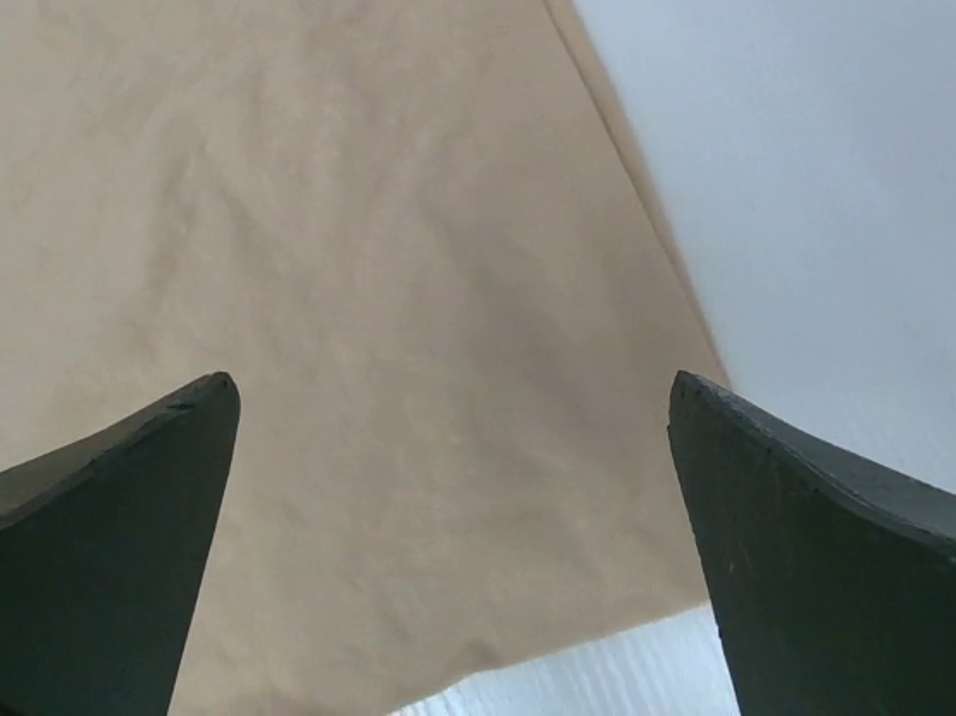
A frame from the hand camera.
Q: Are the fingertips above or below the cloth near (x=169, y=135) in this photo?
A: The fingertips appear below the cloth near (x=169, y=135) in the photo.
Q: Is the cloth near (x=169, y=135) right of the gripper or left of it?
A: Easy: left.
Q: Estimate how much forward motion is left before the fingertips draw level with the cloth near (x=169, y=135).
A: That'd be 0.152m.
